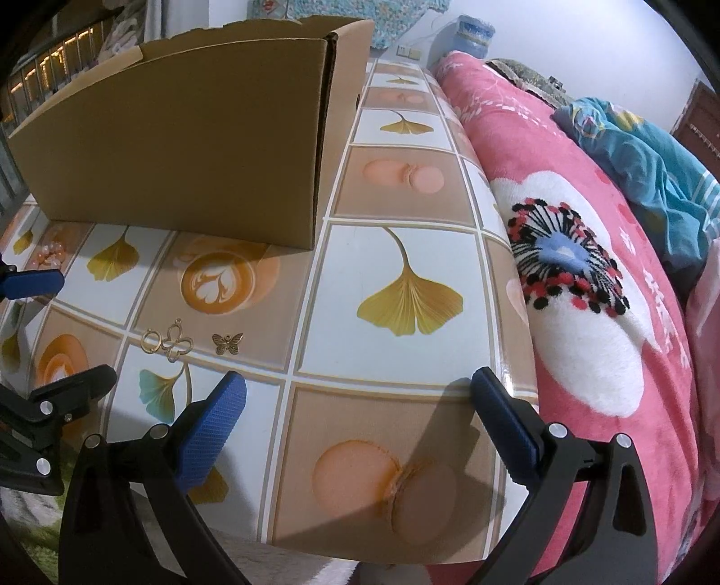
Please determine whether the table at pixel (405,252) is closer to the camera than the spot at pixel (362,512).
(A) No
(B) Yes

A

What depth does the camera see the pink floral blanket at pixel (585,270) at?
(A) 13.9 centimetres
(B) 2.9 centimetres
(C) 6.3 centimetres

A

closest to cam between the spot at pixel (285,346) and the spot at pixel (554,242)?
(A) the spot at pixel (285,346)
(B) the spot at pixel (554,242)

A

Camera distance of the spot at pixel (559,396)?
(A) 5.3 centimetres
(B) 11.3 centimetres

B

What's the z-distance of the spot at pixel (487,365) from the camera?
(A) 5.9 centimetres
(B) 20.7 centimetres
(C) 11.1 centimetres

C

